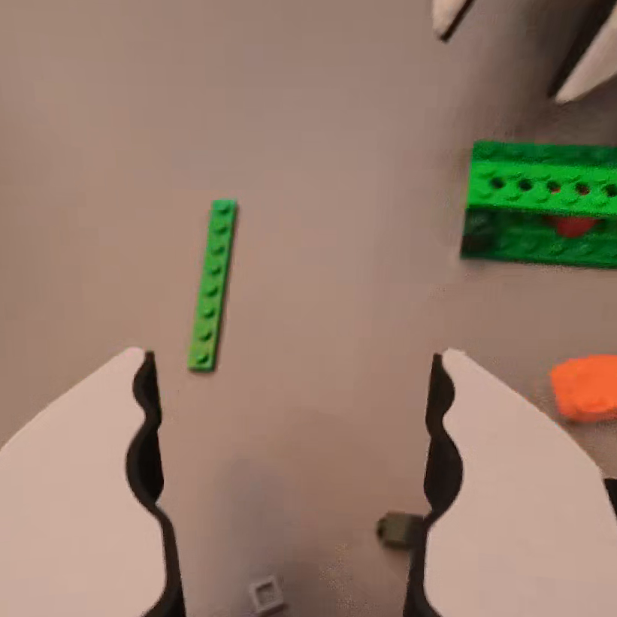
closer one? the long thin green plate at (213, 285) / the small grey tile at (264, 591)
small grey tile
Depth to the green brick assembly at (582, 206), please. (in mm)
184
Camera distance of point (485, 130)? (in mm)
224
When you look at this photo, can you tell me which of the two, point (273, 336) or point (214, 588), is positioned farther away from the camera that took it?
point (273, 336)
